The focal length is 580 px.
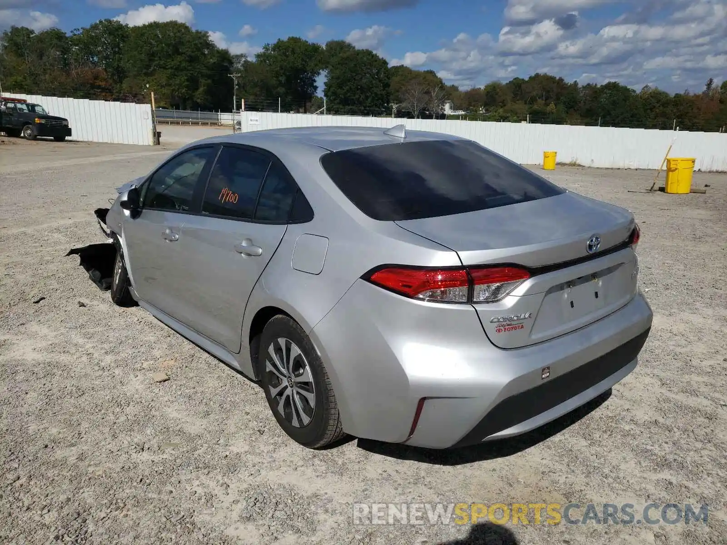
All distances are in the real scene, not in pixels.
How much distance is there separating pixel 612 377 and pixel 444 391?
1096 mm

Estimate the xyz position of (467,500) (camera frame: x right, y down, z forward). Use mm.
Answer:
(488, 1068, 2709)

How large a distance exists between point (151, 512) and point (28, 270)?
4.82 meters

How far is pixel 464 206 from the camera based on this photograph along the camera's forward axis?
9.41 feet

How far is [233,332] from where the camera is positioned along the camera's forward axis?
3.42 metres

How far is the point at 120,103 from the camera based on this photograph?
30.1 m

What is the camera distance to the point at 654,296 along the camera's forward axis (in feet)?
19.0

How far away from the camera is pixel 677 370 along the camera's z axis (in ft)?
13.3

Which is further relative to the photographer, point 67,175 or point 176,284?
point 67,175

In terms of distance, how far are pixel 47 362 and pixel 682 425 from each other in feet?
13.8

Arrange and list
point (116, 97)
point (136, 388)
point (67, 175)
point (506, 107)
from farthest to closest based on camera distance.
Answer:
point (506, 107) > point (116, 97) > point (67, 175) > point (136, 388)

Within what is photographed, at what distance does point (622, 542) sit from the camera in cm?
245

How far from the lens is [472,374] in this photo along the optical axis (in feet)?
7.84

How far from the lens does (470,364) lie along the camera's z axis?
2400 millimetres

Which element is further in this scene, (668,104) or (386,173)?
(668,104)

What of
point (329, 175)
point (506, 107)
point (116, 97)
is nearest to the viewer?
point (329, 175)

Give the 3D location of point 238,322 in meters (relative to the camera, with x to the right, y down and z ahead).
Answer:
(-0.72, 0.29, 3.34)

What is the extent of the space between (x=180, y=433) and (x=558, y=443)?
2.11m

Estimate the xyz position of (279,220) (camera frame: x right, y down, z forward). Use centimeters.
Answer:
(-45, -28, 309)

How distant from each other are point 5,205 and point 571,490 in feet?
35.7

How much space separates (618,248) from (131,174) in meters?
15.5

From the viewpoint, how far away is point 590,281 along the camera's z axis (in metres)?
2.74

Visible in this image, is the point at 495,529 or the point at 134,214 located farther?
the point at 134,214
